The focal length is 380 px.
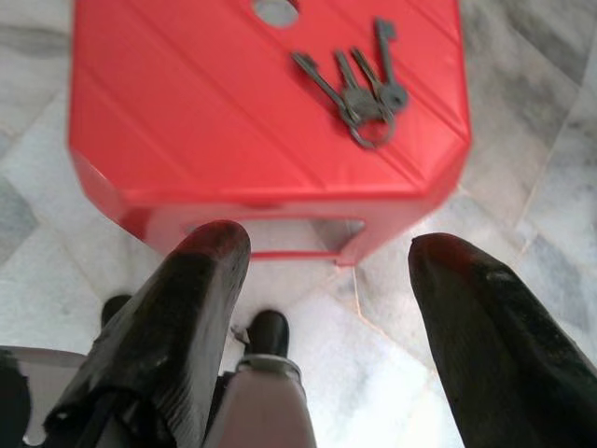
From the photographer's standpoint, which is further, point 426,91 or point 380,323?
point 380,323

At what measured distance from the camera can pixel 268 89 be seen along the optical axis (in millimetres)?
247

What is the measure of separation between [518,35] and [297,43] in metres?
0.767

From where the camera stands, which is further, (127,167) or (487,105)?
(487,105)

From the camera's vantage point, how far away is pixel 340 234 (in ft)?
2.240

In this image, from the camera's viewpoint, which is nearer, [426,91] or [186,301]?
[186,301]

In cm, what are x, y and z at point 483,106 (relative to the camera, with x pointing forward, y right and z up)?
(75.9, 38.0, 23.2)

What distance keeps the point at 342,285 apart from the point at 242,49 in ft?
1.637

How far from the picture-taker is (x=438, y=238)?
91 millimetres

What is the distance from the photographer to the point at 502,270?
7.2 centimetres

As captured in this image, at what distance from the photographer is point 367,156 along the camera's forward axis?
0.250m

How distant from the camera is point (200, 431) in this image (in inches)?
2.64

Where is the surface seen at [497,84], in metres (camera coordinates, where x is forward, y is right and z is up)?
(0.770, 0.415, 0.282)

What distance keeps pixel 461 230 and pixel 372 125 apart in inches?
21.41

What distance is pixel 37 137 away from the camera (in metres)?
0.674

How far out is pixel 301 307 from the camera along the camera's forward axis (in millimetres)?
664

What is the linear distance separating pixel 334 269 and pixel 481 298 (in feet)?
2.023

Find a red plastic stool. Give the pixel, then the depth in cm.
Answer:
(215, 111), 24.3 cm
